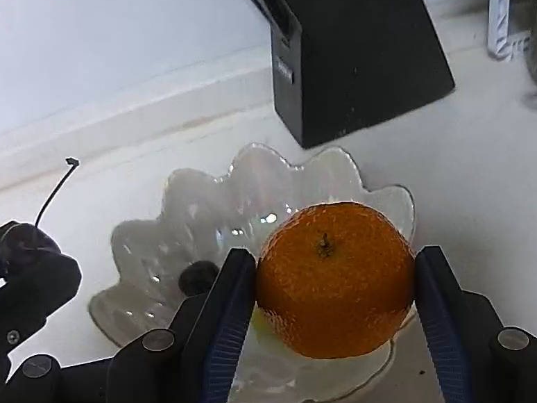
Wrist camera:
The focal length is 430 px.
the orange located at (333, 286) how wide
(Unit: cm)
4.3 cm

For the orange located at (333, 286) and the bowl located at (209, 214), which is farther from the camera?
the bowl

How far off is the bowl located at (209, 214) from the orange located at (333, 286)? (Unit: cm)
21.2 cm

